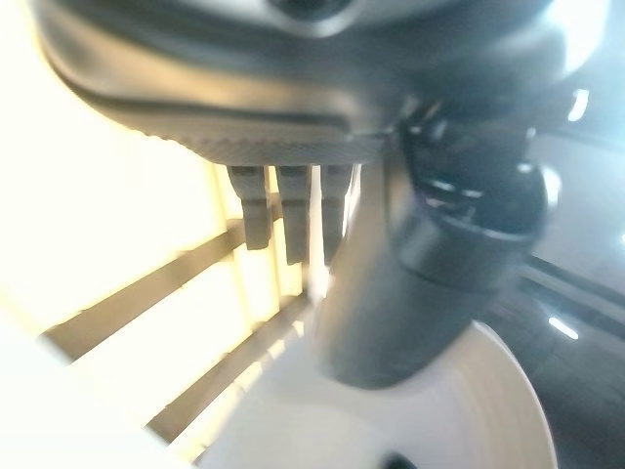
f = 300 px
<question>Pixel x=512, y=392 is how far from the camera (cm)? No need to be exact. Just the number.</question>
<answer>17</answer>
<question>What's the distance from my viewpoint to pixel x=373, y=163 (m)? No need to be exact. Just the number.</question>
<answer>0.06</answer>
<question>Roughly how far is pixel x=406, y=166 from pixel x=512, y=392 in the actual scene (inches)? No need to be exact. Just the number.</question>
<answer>7</answer>
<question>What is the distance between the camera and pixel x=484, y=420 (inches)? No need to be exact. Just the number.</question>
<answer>7</answer>
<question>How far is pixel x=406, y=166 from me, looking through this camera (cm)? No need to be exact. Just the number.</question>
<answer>5</answer>
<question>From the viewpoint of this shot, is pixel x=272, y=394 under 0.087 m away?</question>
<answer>No.</answer>
